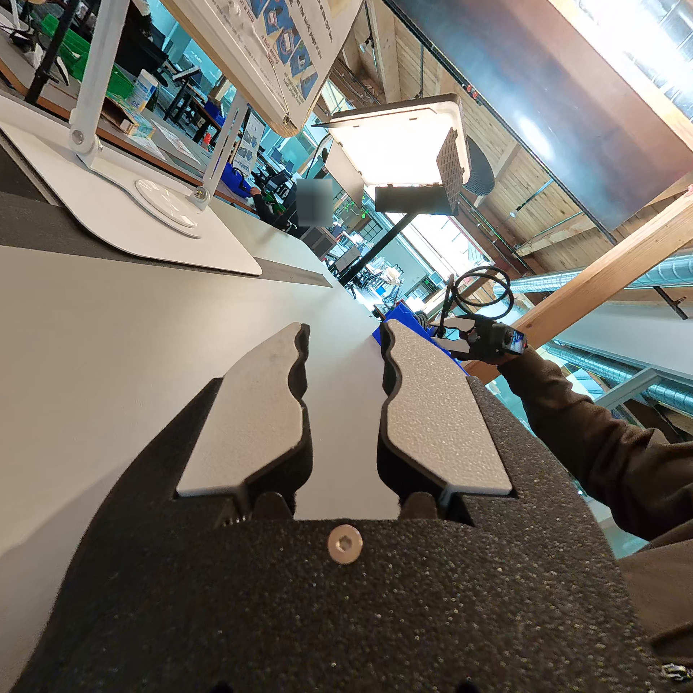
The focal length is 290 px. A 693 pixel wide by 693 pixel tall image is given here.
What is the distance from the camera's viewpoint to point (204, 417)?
79 mm

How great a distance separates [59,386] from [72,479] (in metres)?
0.043

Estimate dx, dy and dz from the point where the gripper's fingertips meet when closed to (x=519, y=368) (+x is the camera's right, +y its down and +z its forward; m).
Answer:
(0.365, 0.056, 0.466)

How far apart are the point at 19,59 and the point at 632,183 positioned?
3007 millimetres

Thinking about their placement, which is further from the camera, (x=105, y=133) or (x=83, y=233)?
(x=105, y=133)

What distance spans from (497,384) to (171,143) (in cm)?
473.0

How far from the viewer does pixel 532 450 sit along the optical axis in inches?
2.76

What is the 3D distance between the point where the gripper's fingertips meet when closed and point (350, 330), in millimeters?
434

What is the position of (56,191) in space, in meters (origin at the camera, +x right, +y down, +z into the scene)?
(-0.200, -0.107, 0.201)

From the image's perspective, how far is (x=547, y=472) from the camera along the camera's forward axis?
0.214 ft

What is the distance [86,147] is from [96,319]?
0.593ft

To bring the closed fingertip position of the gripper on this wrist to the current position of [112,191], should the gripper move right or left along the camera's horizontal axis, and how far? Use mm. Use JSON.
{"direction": "left", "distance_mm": 204}

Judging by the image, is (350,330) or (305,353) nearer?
(305,353)

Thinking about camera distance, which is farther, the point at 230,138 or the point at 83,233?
the point at 230,138

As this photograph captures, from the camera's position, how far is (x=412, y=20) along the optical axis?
1840 millimetres

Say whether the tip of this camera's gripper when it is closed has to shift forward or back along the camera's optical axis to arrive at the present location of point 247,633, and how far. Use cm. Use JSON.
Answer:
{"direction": "back", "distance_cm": 10.4}

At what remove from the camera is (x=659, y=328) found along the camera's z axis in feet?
9.760

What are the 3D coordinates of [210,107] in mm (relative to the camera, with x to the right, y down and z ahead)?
(-2046, -3610, 4389)

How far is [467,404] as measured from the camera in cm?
8.3

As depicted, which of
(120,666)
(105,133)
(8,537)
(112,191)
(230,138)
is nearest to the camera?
(120,666)

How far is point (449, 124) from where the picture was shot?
1.688 feet

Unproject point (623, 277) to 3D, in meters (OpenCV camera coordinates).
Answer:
(1.548, -0.388, 1.623)

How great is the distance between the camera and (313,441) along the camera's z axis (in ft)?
0.790

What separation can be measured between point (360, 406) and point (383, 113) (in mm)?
530

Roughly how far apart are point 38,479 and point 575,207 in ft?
16.775

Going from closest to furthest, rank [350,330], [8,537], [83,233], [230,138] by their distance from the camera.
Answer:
[8,537], [83,233], [230,138], [350,330]

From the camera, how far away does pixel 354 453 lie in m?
0.277
